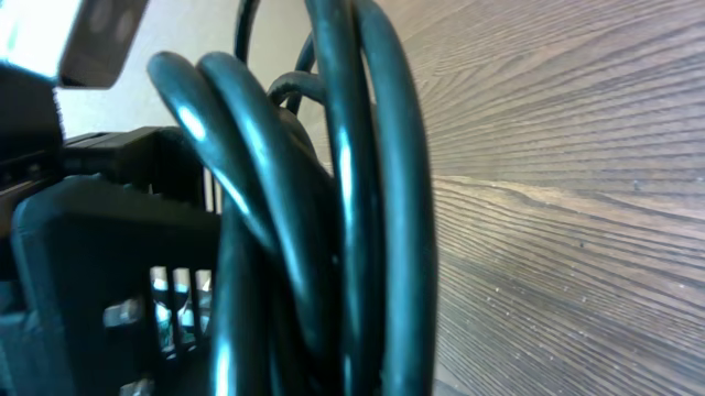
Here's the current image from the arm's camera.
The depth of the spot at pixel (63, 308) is 6.3 centimetres.
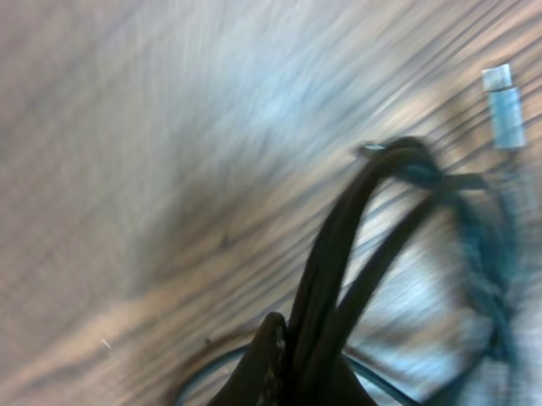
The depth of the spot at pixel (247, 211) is 13.8 centimetres.
